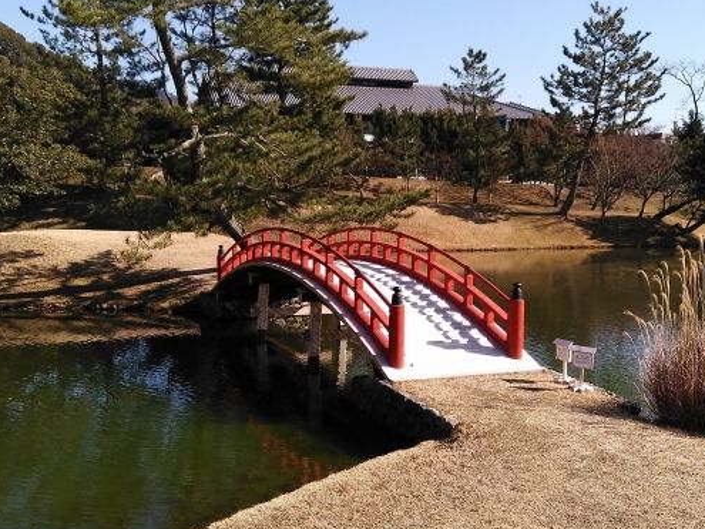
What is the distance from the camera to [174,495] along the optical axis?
10252 mm

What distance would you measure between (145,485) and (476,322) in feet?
20.4

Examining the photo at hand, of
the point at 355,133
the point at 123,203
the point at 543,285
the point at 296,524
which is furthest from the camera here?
the point at 355,133

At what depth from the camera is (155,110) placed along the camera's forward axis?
21497mm

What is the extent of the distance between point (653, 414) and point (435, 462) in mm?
3513

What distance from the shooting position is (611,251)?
42.8 meters

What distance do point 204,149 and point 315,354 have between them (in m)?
8.72

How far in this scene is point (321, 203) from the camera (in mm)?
23942

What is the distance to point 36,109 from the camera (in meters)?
26.1

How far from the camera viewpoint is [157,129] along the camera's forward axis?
904 inches

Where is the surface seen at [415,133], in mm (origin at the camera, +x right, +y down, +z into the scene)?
(3680, -7641, 47242)

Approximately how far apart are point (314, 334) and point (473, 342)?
4.25m

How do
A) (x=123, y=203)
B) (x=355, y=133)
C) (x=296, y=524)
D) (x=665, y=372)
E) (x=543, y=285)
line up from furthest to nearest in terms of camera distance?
(x=355, y=133) → (x=543, y=285) → (x=123, y=203) → (x=665, y=372) → (x=296, y=524)

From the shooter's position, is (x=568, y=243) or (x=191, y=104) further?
(x=568, y=243)

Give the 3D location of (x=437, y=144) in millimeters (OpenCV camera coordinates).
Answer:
(5320, -7414, 50108)

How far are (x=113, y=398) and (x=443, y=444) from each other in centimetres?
767

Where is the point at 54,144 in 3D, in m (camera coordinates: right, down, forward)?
(-9.41, -3.80, 26.47)

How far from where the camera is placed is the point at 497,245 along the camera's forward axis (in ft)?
141

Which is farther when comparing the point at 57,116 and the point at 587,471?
the point at 57,116

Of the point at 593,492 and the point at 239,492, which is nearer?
the point at 593,492

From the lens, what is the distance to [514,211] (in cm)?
4790

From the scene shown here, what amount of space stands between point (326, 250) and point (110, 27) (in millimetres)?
8151

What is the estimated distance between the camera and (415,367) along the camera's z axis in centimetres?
1250
